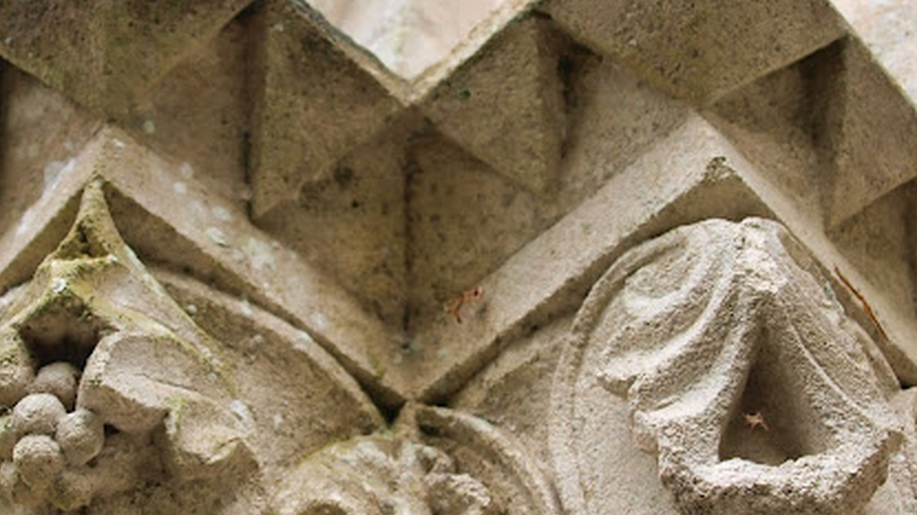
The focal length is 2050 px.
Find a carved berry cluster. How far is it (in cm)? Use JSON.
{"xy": [45, 434], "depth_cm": 97.8}
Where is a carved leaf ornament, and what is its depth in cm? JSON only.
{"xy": [87, 381], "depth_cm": 98.1}
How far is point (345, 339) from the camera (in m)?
1.226
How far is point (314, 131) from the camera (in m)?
1.242
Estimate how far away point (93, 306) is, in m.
1.022
